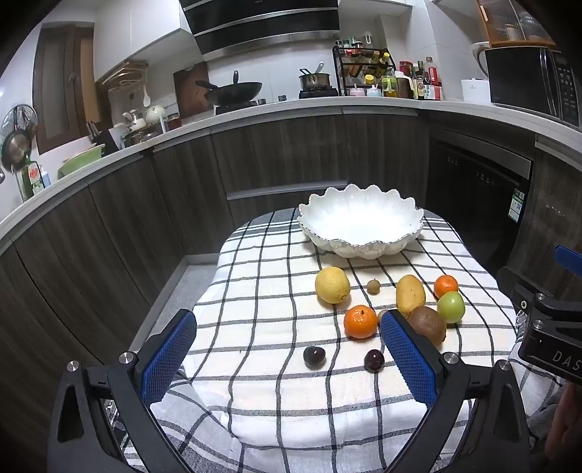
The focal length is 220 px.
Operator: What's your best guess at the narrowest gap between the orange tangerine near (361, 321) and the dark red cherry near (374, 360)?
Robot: approximately 28 mm
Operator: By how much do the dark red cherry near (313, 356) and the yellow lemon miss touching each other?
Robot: approximately 83 mm
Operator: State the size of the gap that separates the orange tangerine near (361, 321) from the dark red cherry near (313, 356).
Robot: approximately 42 mm
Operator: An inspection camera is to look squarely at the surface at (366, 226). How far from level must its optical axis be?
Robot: approximately 88°
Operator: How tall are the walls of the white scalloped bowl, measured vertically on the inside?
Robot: approximately 61 mm
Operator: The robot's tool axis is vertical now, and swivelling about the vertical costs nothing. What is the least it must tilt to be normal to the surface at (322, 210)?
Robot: approximately 48°
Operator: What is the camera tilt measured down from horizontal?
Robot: approximately 30°
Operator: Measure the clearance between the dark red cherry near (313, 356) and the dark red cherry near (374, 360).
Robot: approximately 50 mm
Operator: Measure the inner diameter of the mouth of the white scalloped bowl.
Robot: approximately 271 mm
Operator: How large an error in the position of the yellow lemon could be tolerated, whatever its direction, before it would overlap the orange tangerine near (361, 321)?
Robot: approximately 32 mm
